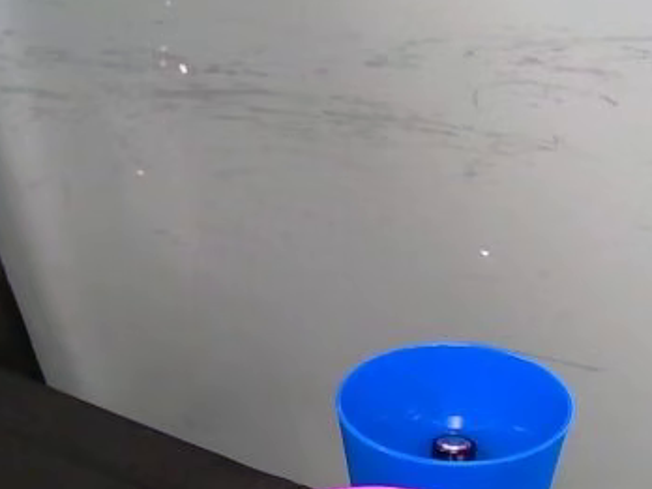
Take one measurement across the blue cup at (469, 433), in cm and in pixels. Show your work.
Physical span ~ 6.3 cm
Endpoints: (343, 380), (553, 469)
Apparent span = sqrt((553 - 343)**2 + (469 - 380)**2) = 228 px
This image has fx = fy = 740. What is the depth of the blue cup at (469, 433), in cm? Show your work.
Depth = focal length * physical span / apparent span = 740 * 6.3 / 228 = 20.4 cm
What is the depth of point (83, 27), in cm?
75.6
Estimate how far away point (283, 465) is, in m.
0.915
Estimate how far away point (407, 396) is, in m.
0.224
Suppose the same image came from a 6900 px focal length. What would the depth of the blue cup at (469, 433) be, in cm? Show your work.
Depth = focal length * physical span / apparent span = 6900 * 6.3 / 228 = 190.7 cm
